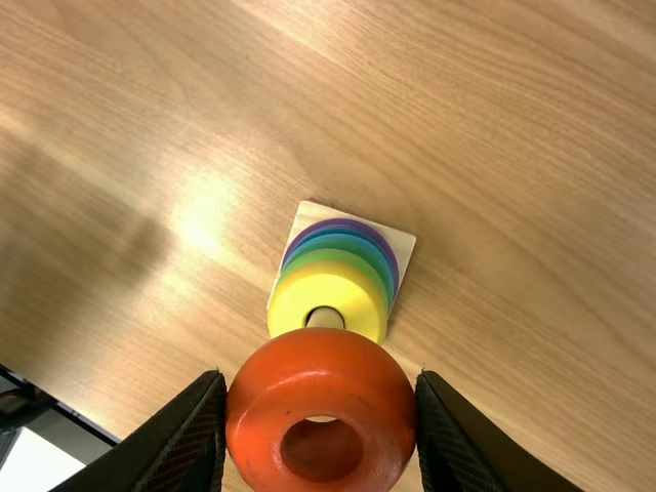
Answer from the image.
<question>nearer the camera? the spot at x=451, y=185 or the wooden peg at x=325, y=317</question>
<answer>wooden peg at x=325, y=317</answer>
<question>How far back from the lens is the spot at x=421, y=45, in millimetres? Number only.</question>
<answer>272</answer>
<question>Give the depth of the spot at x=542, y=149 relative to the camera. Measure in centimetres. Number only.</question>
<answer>27.5</answer>
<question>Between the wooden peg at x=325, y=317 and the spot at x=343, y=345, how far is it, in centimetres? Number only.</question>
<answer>8.9</answer>
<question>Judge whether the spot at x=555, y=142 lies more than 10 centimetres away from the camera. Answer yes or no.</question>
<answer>Yes.</answer>
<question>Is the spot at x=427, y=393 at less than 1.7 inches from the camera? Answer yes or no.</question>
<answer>No.</answer>
